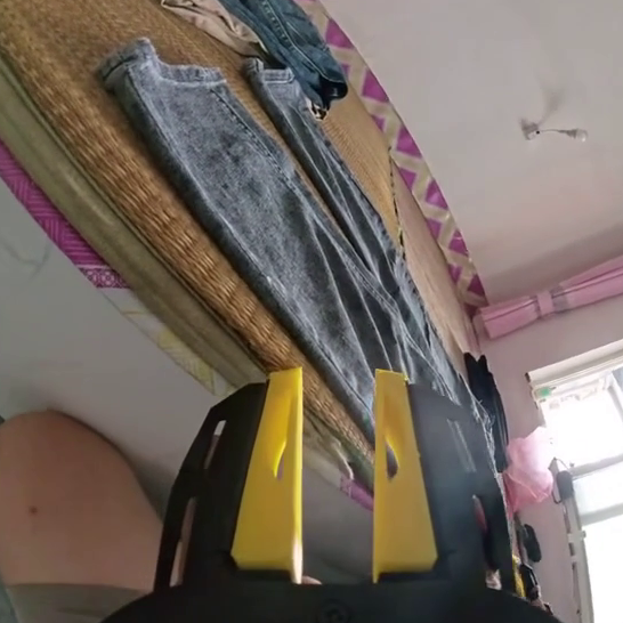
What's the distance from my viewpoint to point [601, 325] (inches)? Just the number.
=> 99.9
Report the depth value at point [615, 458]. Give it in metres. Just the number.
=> 1.838
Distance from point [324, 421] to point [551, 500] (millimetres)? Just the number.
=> 2847
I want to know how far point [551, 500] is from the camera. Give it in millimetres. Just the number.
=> 1893
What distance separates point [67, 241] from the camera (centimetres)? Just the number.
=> 25.7
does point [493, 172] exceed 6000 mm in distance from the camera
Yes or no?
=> No
